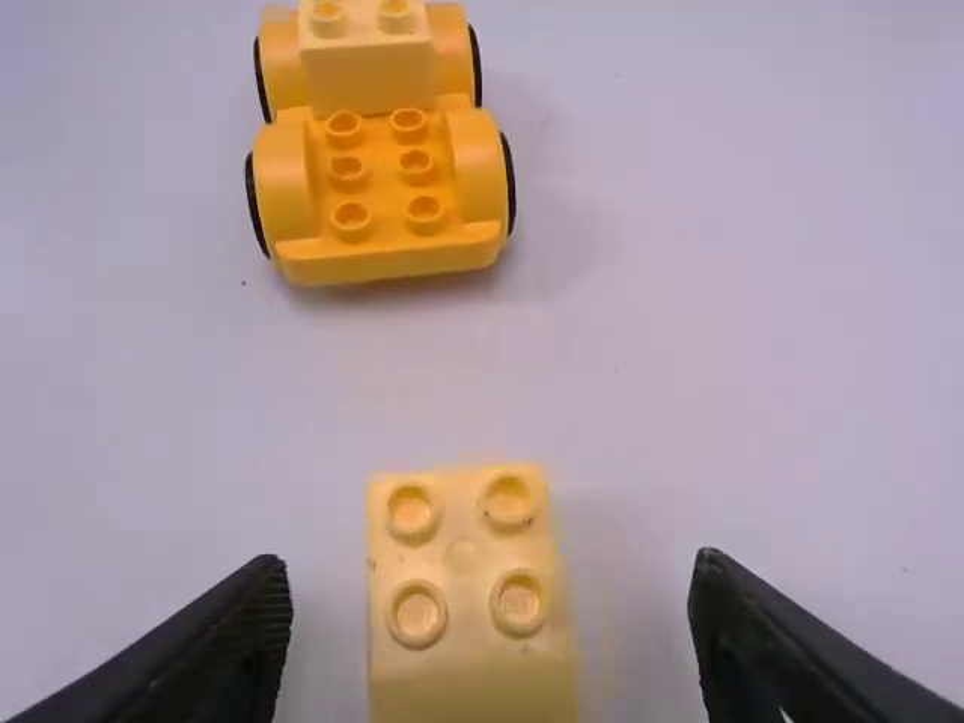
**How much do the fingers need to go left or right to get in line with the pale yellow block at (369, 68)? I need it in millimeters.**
29 millimeters to the left

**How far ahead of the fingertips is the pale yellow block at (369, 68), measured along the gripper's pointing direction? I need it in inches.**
3.6 inches

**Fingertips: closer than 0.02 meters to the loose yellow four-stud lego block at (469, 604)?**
Yep

